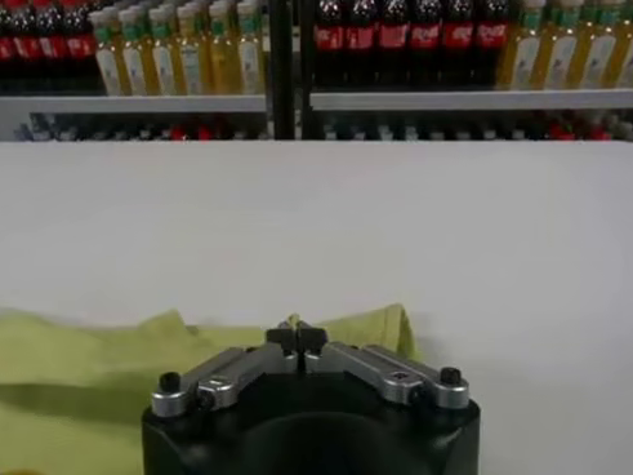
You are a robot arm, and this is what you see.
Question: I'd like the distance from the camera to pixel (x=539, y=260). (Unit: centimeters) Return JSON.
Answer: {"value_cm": 36.3}

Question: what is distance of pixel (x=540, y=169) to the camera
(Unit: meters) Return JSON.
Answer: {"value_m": 0.502}

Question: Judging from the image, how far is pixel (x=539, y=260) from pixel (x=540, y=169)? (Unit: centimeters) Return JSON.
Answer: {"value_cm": 18.2}

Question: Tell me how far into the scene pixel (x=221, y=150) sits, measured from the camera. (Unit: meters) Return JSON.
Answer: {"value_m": 0.562}

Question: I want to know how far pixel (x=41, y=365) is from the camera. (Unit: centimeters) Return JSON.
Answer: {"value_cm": 24.6}

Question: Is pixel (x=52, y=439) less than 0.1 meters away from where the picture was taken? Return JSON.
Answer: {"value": false}

